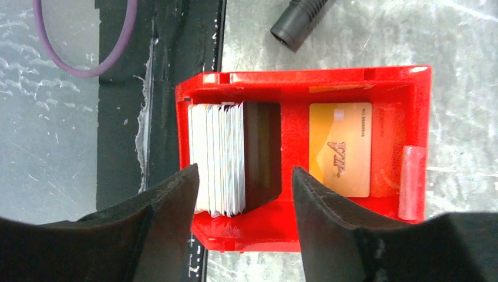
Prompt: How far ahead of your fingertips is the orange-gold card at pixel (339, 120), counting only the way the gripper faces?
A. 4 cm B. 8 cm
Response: B.

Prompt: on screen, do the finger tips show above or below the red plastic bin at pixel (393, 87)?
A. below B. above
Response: A.

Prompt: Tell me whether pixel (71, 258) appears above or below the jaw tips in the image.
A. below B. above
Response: A.

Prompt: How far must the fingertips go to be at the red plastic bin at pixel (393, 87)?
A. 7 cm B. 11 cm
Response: B.

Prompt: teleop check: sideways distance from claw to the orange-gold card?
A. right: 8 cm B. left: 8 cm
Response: A.

